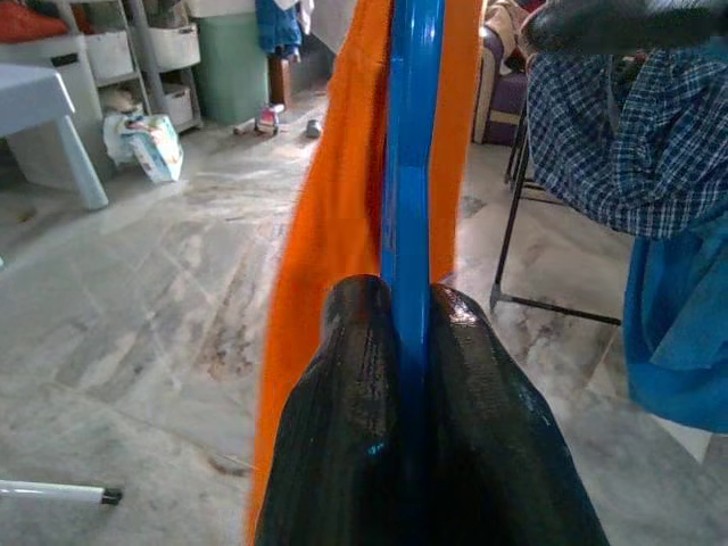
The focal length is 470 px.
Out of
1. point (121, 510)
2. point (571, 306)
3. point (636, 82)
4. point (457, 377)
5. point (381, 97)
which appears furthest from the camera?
point (571, 306)

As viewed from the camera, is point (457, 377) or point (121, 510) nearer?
point (457, 377)

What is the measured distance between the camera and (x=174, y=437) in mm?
907

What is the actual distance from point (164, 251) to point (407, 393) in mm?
1475

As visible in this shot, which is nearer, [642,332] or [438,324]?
[438,324]

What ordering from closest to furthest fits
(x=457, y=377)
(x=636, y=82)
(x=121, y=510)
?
(x=457, y=377)
(x=636, y=82)
(x=121, y=510)

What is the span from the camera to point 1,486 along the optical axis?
762mm

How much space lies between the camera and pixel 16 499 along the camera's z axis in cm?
80.7

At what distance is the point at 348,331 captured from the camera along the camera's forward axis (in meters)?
0.071

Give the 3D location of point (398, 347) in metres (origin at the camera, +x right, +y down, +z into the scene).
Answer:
(0.005, 0.013, 0.074)

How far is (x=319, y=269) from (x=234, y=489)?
832 mm

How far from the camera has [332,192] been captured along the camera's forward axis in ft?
0.442

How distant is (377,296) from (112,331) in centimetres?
123.1

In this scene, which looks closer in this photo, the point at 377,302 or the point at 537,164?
the point at 377,302

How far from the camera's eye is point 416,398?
0.235 feet

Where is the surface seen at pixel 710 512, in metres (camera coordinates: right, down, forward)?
(0.614, 0.441, 0.838)

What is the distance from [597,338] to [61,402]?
4.131ft

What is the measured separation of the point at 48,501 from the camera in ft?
2.637

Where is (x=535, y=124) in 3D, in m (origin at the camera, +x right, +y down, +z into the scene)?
(0.284, -0.248, 0.796)

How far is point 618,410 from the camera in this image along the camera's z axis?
3.338 ft

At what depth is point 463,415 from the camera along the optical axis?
0.201 feet

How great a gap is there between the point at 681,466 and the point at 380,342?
1103 millimetres

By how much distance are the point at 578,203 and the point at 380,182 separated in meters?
0.715
